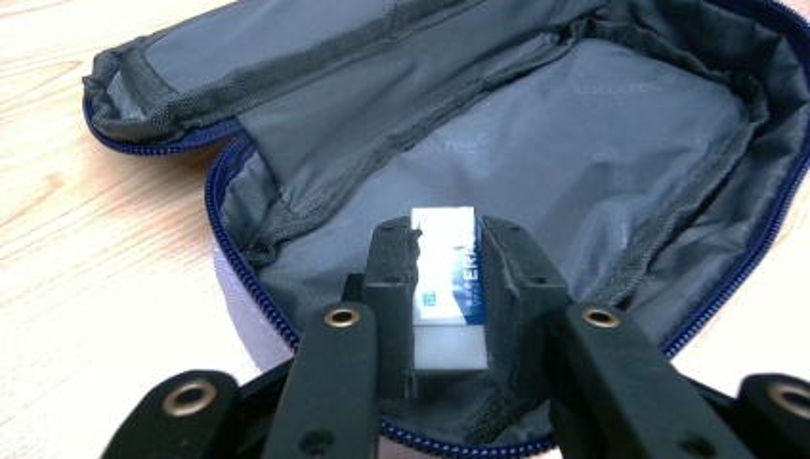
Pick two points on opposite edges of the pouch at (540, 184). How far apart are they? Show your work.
True size ≈ 16.2 cm
Endpoints: (207, 184), (797, 184)
Size in pixels = 797 − 207 = 590 px
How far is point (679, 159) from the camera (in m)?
0.153
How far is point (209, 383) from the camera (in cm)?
6.1
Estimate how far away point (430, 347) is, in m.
0.093
